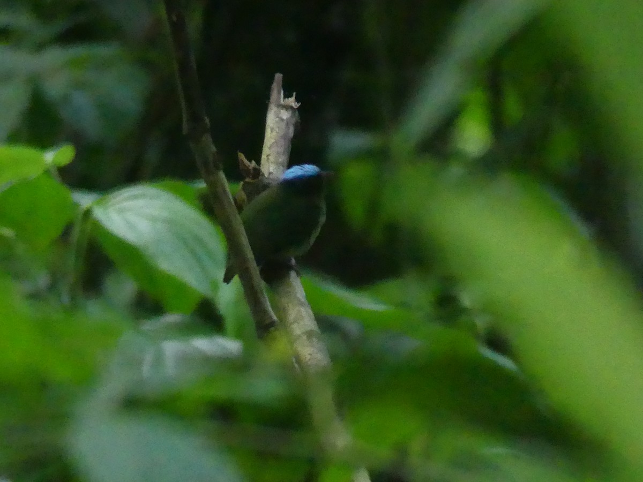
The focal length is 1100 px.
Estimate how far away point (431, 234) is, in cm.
23.8
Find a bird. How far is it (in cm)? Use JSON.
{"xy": [285, 216], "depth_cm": 57.1}
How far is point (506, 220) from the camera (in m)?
0.238
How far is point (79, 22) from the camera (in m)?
0.750
